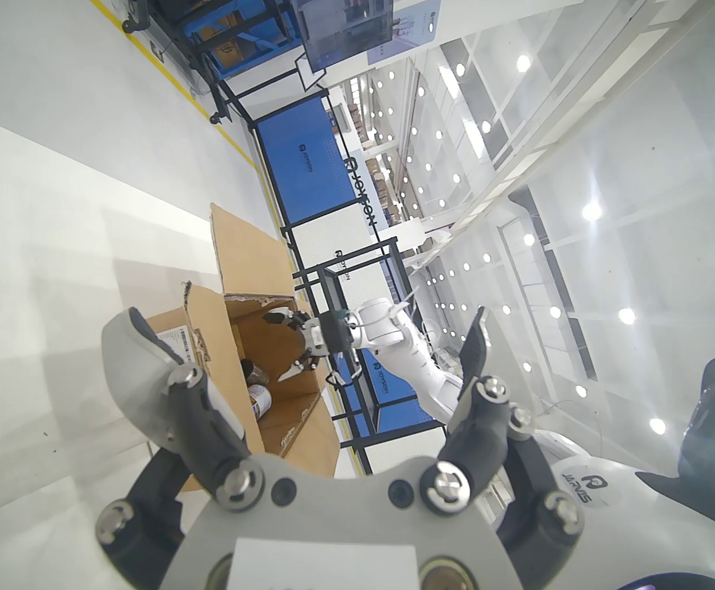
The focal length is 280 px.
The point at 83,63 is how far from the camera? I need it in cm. 114.0 cm or so.
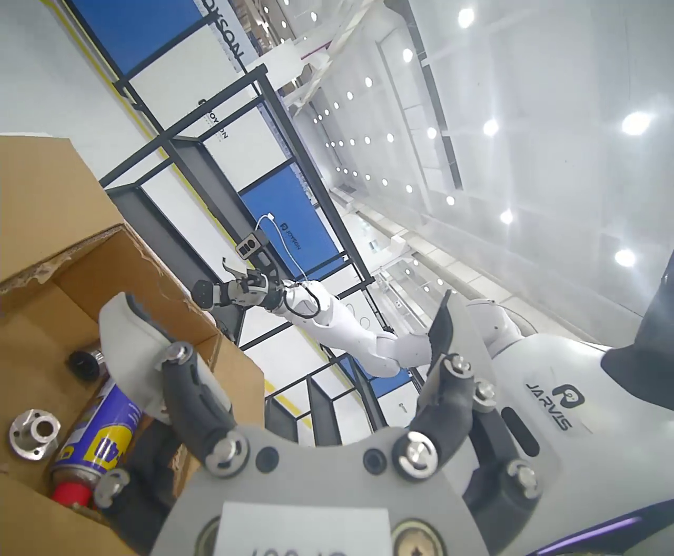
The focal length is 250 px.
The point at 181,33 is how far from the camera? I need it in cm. 207.3 cm or so.
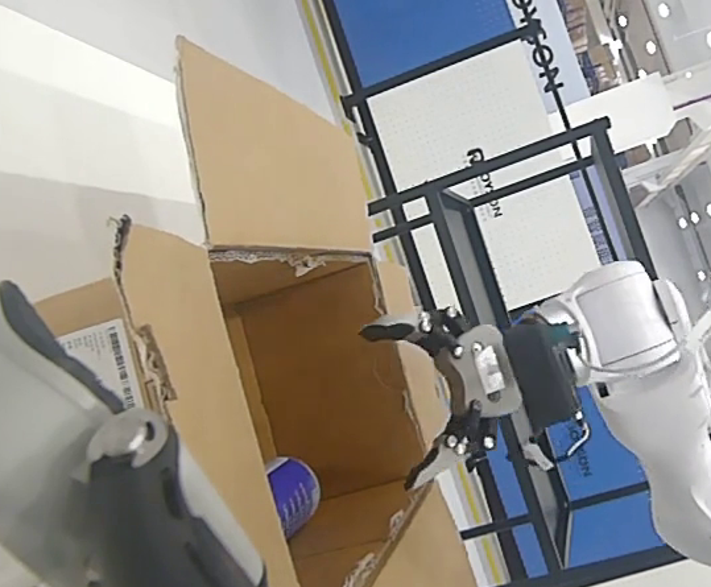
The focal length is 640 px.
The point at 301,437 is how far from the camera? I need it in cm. 67.2 cm or so.
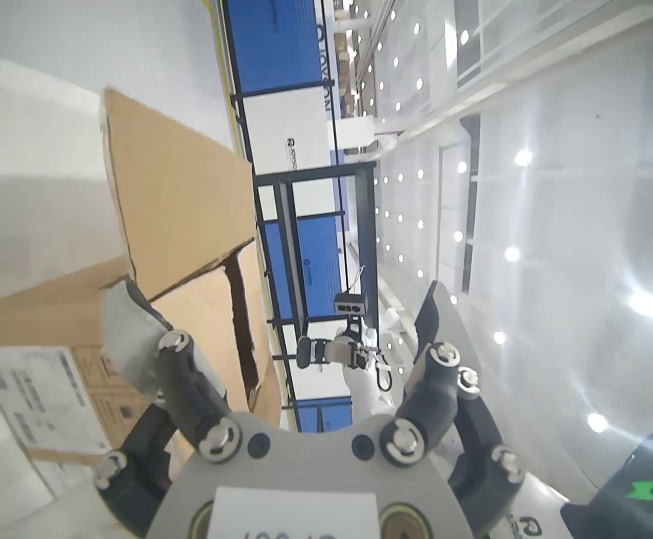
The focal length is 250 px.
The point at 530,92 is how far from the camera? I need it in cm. 334.6 cm or so.
